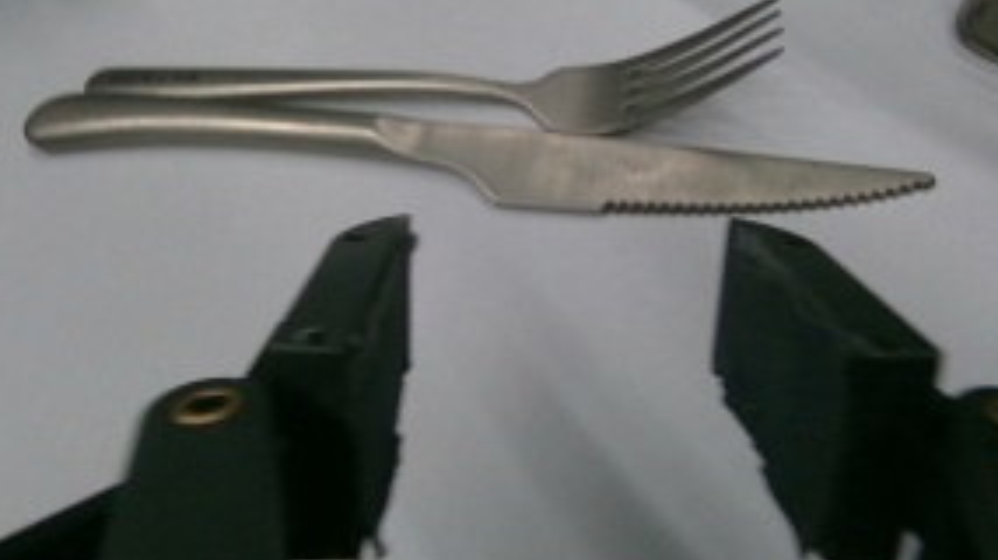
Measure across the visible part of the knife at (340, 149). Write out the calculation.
Physical size ≈ 21.4 cm
Edges: (30, 116), (848, 203)
Apparent size = √((848 - 30)² + (203 - 116)²) = 823 px
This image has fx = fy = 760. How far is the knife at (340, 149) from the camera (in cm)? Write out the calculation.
Distance from the camera = focal length · physical size / apparent size = 760 · 21.4 / 823 = 19.8 cm
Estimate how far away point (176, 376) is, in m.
0.165
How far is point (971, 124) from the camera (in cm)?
17.0
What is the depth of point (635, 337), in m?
0.153
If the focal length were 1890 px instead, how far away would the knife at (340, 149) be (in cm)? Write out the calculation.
Distance from the camera = focal length · physical size / apparent size = 1890 · 21.4 / 823 = 49.1 cm
